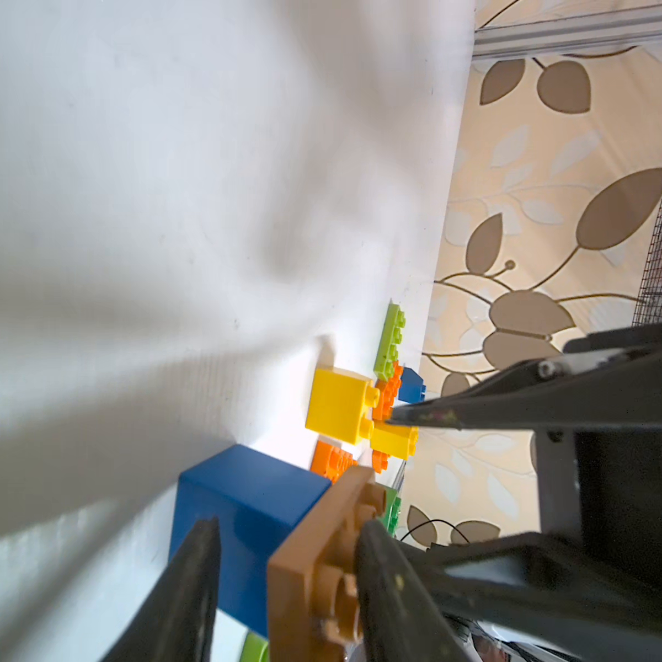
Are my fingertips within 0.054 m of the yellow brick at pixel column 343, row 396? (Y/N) N.
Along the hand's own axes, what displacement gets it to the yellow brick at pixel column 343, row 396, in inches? right by 1.1 / down by 1.1 / forward by 3.7
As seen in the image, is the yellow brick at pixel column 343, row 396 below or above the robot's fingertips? Above.
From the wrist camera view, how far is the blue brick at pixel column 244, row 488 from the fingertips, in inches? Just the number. 0.8
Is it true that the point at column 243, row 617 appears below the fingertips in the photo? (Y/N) Y.
